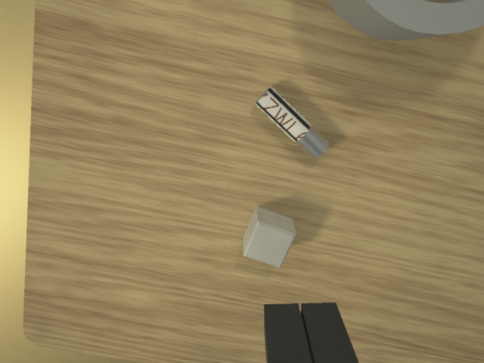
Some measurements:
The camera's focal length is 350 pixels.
gap fingertips the cube (millimetres) = 94
the spot at pixel (299, 230) offset from gripper (L/R) (millimetres; positive means left) = -19
sideways alignment to the spot at pixel (431, 103) (millimetres; count left as positive) = -95
hand lateral shift for the spot at pixel (326, 262) (millimetres; count left as positive) = -39
the battery up/down offset (gripper frame) (millimetres; positive means down) = -50
